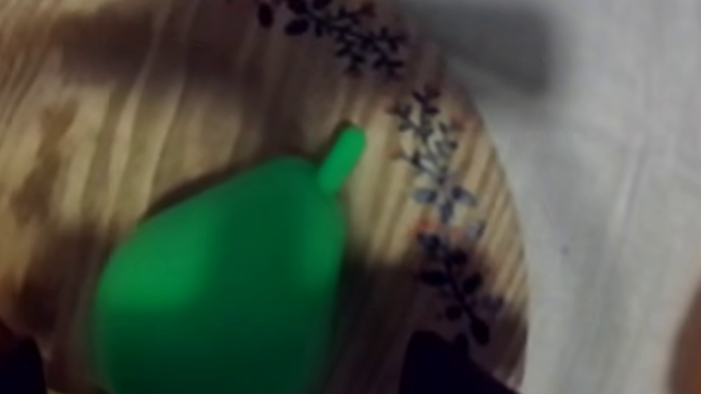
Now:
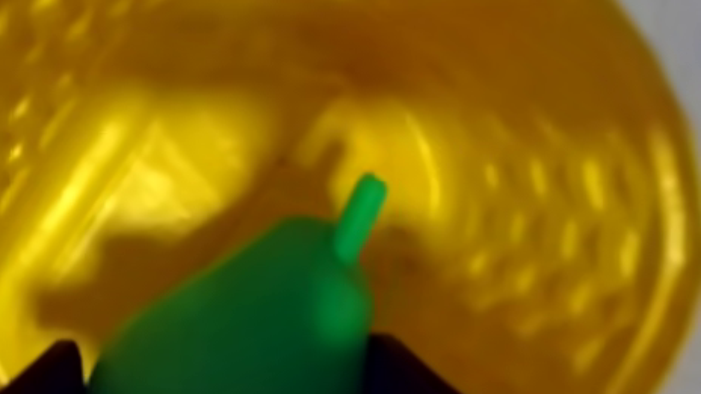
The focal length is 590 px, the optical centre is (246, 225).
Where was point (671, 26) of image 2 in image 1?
out of view
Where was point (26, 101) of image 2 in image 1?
out of view
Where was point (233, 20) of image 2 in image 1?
out of view
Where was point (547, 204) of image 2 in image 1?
out of view
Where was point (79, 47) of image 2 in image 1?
out of view
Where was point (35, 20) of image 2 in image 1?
out of view
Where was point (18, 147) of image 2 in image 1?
out of view
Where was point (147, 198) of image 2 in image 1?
out of view
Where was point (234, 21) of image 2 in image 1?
out of view
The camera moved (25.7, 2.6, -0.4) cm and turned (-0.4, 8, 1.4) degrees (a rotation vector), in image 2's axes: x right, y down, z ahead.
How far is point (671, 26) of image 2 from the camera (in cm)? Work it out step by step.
Same point in image 1: out of view, so can't triangulate
Depth by eye ~ 20.7 cm
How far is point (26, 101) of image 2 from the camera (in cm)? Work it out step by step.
Same point in image 1: out of view, so can't triangulate
Depth by eye ~ 15.7 cm
